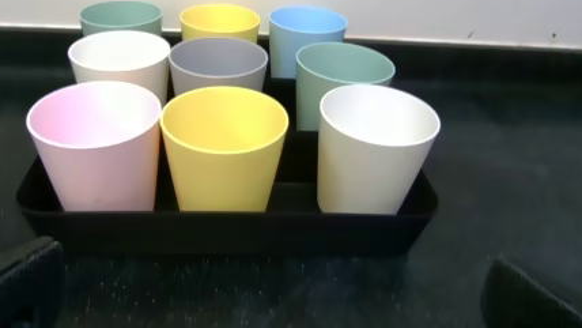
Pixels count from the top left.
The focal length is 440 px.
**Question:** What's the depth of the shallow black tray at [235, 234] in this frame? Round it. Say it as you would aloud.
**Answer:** Twenty-seven centimetres

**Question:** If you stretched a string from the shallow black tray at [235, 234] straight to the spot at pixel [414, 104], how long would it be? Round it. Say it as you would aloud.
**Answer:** Fourteen centimetres

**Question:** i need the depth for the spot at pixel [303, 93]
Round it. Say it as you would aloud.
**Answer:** Thirty-five centimetres

